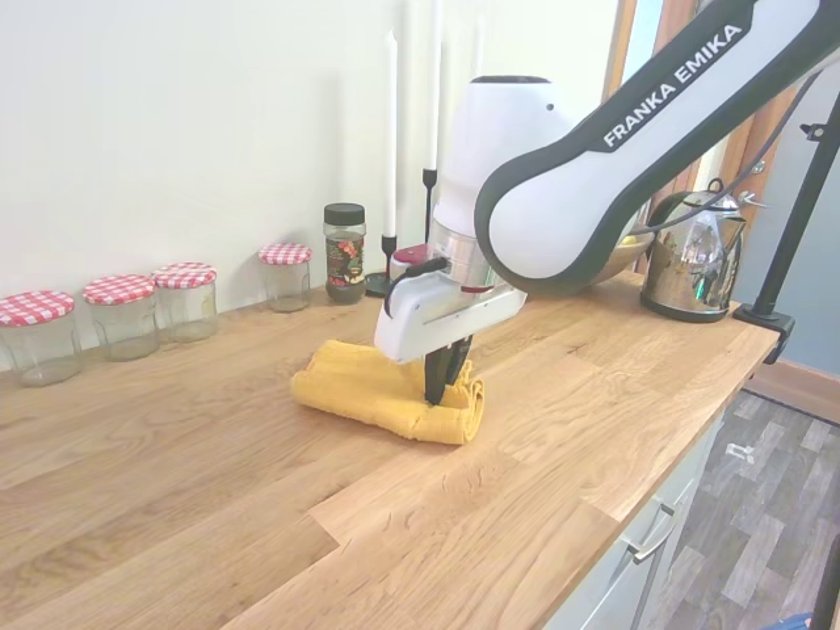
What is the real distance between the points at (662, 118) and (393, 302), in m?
0.25
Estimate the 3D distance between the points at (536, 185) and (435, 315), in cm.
19.3
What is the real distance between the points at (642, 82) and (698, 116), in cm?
3.6
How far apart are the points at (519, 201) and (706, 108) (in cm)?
11.2
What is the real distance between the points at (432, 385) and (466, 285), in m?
0.15
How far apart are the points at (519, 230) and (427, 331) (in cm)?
17.9
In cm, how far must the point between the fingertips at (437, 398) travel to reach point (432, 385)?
2.8
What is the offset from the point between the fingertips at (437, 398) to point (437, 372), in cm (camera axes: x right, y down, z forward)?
-0.1, -3.5, -3.9
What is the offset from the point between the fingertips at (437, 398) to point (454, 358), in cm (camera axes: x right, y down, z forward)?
1.7, -5.0, -3.8
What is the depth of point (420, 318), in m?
0.47
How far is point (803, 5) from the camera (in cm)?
25.1
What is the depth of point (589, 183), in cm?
31.0
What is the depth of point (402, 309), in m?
0.46
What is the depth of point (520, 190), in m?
0.33
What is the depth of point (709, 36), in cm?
26.8
